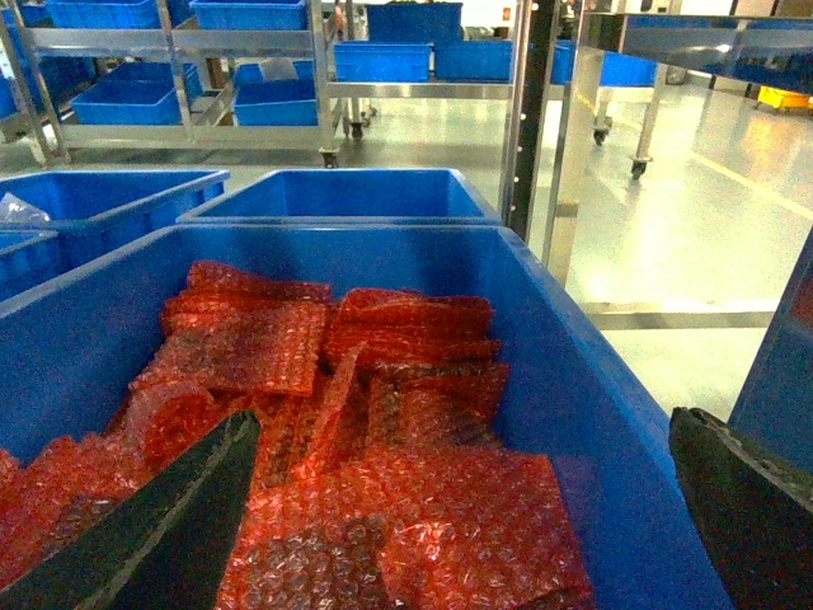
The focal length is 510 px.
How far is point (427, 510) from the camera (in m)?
0.24
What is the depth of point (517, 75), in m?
0.72
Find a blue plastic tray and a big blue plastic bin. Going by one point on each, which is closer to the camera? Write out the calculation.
Blue plastic tray: at (292, 196), depth: about 94.8 cm
Big blue plastic bin: at (577, 407), depth: about 25.3 cm
Comparison: 25.3 < 94.8
Closer: big blue plastic bin
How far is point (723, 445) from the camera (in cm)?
8.6
